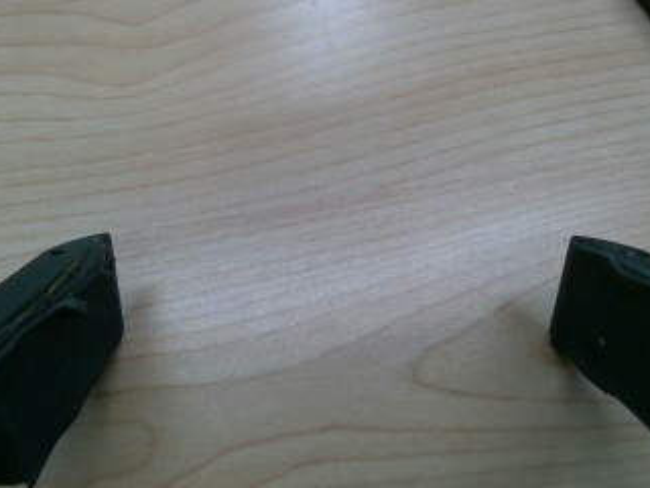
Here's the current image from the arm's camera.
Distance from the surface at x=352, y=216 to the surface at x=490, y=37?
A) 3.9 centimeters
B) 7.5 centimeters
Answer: B
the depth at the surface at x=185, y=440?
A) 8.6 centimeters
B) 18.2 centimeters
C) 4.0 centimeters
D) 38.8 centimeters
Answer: A
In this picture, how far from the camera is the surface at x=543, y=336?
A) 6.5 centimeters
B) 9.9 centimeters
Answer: B
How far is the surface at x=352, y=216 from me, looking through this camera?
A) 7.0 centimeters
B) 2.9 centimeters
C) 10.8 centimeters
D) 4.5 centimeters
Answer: C
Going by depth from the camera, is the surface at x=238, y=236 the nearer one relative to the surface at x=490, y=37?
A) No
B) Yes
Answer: B
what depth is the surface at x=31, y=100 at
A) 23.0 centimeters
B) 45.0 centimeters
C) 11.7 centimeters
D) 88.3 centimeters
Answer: C
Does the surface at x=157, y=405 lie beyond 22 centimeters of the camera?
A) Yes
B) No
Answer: B
